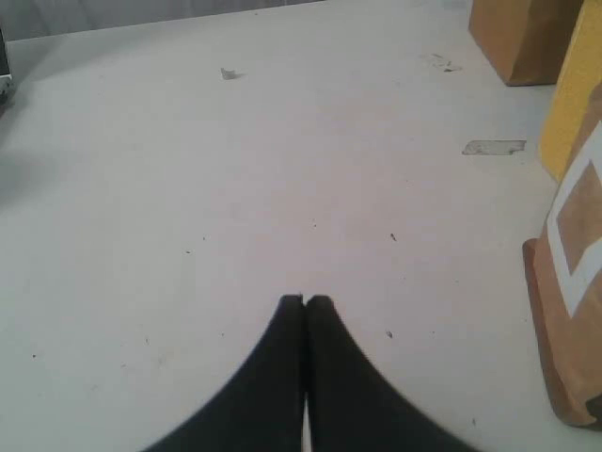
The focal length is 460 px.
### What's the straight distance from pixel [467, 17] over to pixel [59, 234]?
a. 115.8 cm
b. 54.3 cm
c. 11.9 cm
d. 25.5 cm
b.

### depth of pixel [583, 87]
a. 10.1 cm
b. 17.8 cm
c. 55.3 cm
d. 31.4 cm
d.

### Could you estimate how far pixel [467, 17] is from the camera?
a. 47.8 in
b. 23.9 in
b.

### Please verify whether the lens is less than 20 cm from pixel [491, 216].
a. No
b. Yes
a.

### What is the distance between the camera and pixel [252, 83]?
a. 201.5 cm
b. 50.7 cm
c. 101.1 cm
b.

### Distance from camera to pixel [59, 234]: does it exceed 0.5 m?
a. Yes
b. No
b.

